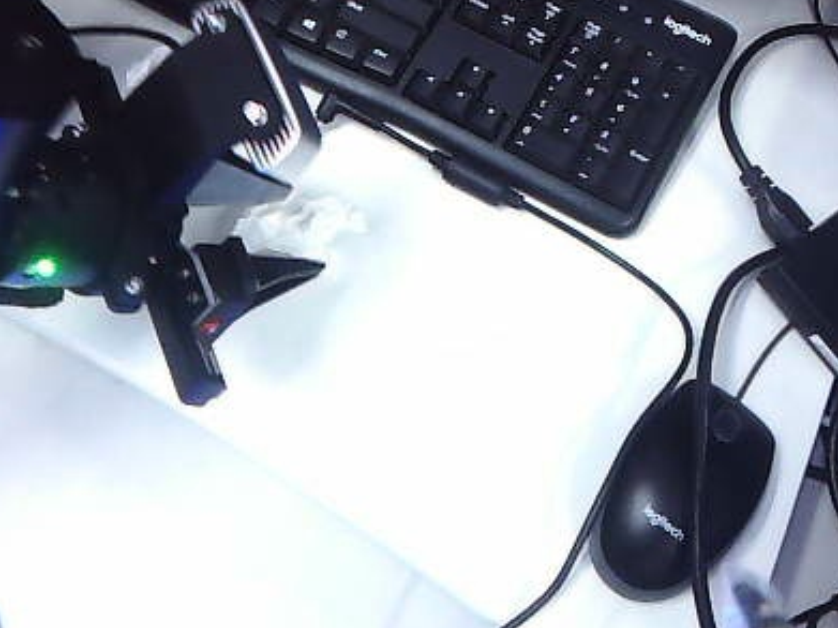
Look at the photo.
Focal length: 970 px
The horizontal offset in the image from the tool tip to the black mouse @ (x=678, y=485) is 4 in to the right.
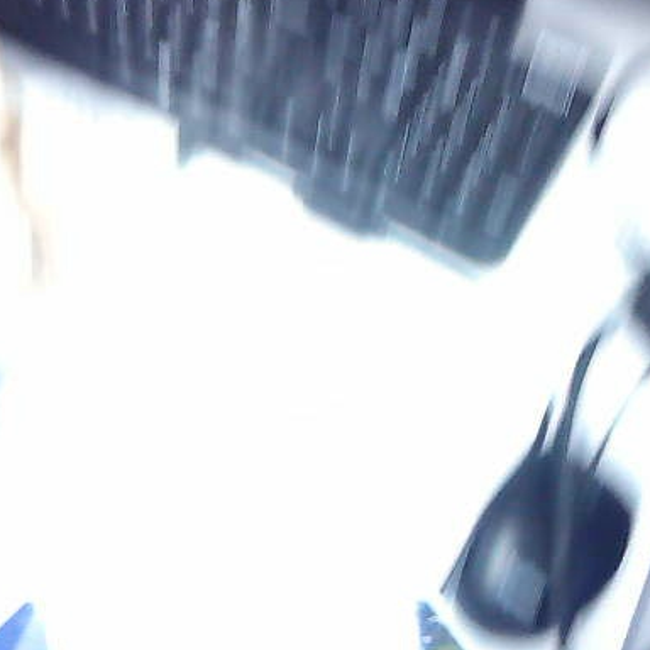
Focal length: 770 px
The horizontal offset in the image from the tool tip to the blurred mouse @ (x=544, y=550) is 4 in to the right.
